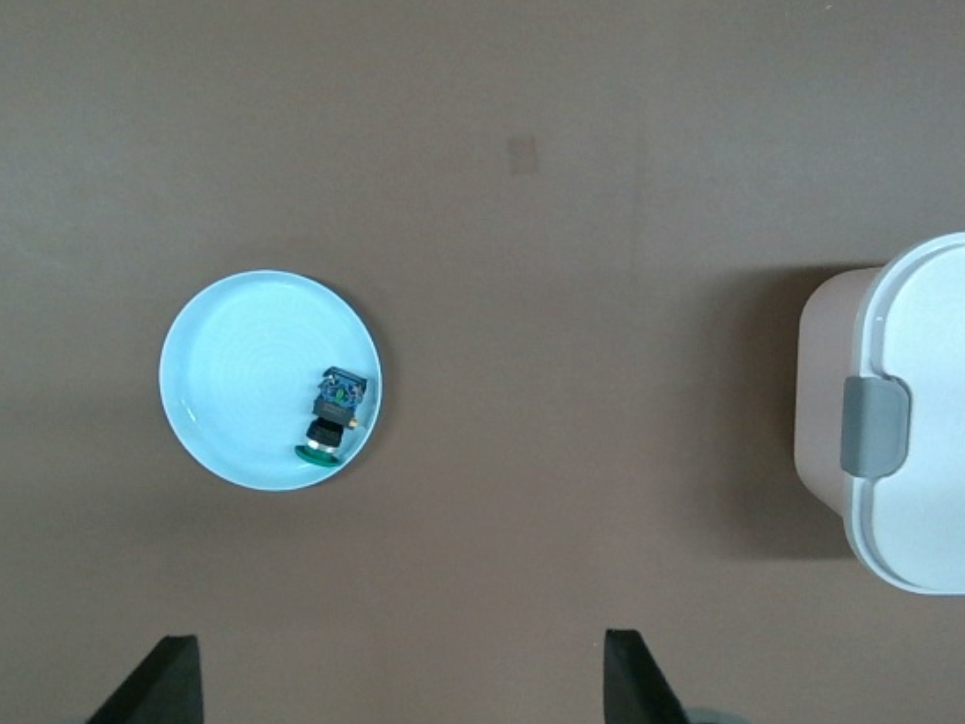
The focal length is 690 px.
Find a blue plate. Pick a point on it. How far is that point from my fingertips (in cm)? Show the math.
Where the fingertips would meet: at (406, 644), depth ≈ 16.4 cm
Blue plate: at (250, 347), depth ≈ 57.5 cm
Ahead = object depth - fingertip depth = 57.5 - 16.4 = 41.1 cm
Right of the fingertips ≈ -15.7 cm
Down from the fingertips ≈ -9.5 cm
Straight-line distance = √(ahead² + right² + down²) = √(41.1² + (-15.7)² + (-9.5)²) = 45.0 cm
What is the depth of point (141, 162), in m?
0.552
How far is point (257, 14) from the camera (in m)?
0.532
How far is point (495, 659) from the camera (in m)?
0.623
